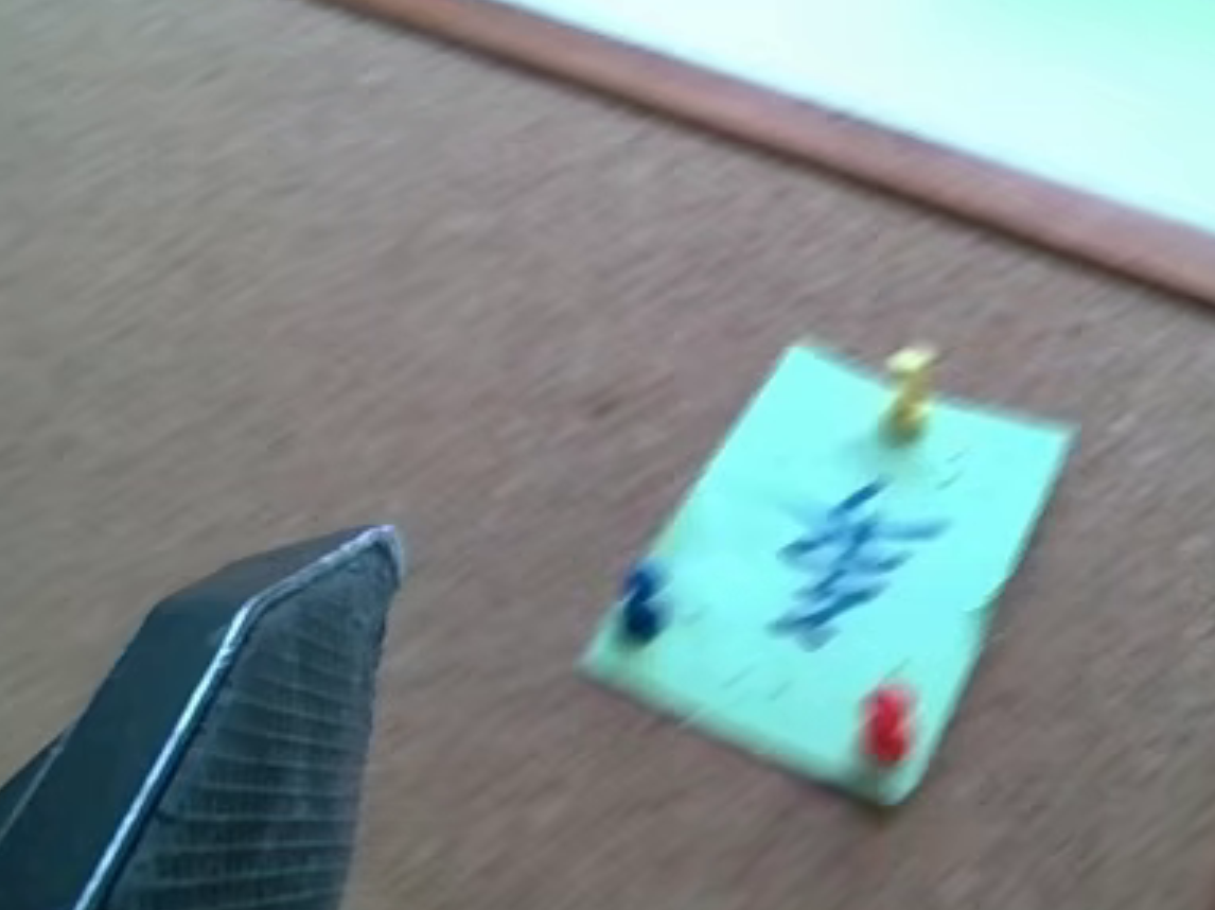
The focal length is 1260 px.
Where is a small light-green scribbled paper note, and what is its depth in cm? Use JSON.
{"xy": [834, 561], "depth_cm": 19.7}
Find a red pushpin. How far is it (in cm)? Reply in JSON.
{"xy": [888, 704], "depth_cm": 17.9}
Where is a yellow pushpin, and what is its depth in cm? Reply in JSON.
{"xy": [911, 364], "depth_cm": 21.7}
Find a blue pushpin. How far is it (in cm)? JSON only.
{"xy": [644, 612], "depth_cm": 19.3}
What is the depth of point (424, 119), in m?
0.271
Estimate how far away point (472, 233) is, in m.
0.248
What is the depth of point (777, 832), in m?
0.173
